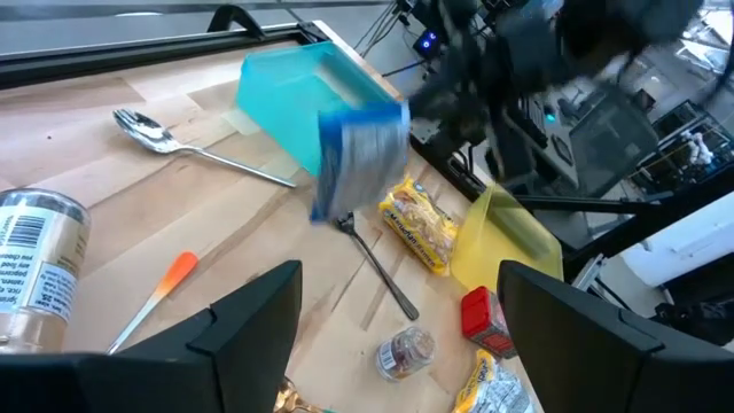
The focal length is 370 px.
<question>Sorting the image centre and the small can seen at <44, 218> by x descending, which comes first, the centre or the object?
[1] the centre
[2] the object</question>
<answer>[1]</answer>
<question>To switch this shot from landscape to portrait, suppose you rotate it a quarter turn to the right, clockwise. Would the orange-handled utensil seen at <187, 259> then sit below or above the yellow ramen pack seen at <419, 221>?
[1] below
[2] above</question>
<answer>[2]</answer>
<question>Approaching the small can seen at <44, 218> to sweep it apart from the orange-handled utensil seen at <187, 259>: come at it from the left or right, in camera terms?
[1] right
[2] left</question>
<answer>[1]</answer>
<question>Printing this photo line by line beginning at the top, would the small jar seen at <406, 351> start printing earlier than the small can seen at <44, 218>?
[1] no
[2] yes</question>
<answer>[1]</answer>
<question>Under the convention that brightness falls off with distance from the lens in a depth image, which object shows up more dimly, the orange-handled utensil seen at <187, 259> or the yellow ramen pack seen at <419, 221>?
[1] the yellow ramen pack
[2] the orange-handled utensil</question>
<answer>[1]</answer>
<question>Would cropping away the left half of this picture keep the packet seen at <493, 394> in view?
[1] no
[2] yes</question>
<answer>[2]</answer>
